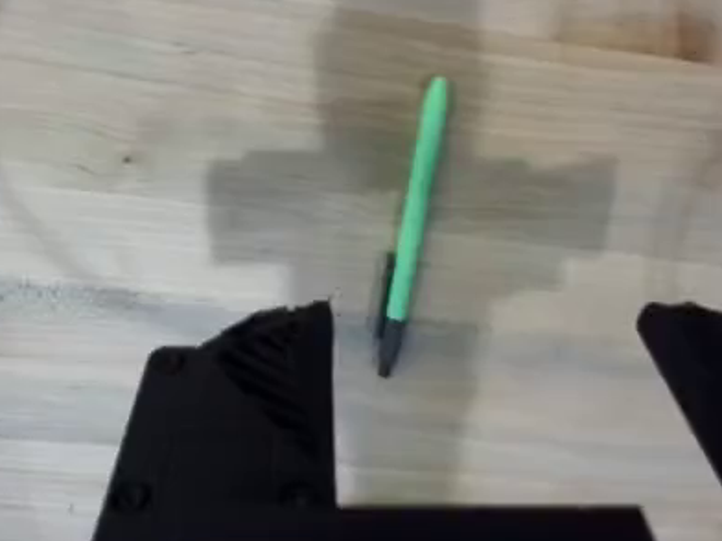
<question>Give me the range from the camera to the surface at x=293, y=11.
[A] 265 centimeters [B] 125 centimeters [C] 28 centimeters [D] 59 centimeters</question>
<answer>C</answer>
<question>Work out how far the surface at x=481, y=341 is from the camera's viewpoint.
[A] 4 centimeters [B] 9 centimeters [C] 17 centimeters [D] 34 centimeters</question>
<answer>D</answer>
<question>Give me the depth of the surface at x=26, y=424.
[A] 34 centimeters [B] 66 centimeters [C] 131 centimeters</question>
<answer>A</answer>
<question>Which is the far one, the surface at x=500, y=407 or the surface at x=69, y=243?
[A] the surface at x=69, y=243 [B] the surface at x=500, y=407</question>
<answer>B</answer>
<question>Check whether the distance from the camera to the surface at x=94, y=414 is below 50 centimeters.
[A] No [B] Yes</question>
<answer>B</answer>
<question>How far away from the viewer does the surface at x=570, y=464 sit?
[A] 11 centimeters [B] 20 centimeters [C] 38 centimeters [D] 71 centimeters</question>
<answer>C</answer>
